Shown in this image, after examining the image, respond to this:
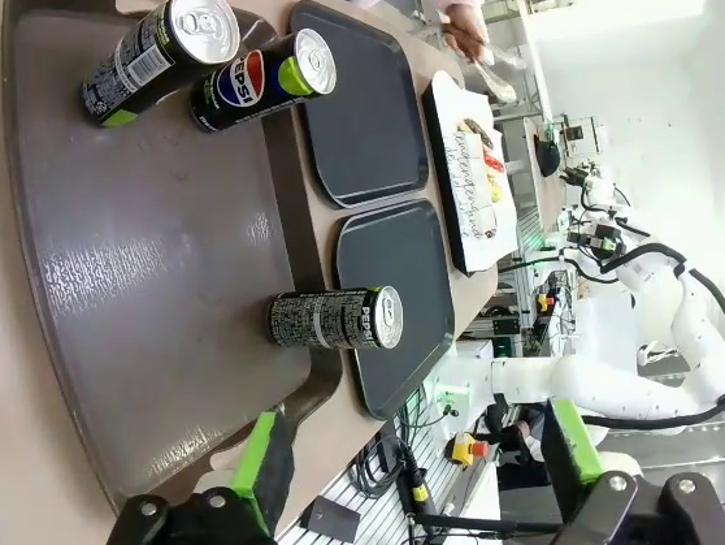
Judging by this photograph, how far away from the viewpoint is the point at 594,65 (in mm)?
3968

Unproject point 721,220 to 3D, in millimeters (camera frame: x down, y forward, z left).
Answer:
(-513, 3756, -3611)

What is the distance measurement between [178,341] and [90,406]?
9.1 cm

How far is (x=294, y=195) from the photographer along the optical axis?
1.503ft

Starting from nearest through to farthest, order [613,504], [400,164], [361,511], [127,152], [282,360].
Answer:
[613,504], [127,152], [282,360], [400,164], [361,511]

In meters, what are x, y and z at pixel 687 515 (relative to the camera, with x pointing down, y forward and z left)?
(0.048, 0.067, -0.063)

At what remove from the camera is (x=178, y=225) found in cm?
35.1

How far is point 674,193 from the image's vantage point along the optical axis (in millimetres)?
3972

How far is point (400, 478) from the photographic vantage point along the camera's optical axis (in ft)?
3.08

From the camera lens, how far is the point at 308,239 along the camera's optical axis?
18.34 inches

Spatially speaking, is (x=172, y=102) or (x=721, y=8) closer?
(x=172, y=102)

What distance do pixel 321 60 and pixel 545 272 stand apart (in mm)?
2843

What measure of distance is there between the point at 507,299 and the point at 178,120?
2.88m

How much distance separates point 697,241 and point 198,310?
200.20 inches

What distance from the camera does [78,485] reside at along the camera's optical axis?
25.0cm

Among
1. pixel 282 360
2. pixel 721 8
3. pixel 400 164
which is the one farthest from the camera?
pixel 721 8

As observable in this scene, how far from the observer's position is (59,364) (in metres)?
0.26

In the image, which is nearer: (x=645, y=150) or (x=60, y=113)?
(x=60, y=113)

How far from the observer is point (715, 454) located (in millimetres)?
3840

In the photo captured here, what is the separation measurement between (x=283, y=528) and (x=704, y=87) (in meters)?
4.93

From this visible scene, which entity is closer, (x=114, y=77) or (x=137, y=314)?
(x=114, y=77)

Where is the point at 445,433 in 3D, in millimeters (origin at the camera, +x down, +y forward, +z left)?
(421, 1170, -213)

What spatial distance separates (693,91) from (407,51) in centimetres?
433.4
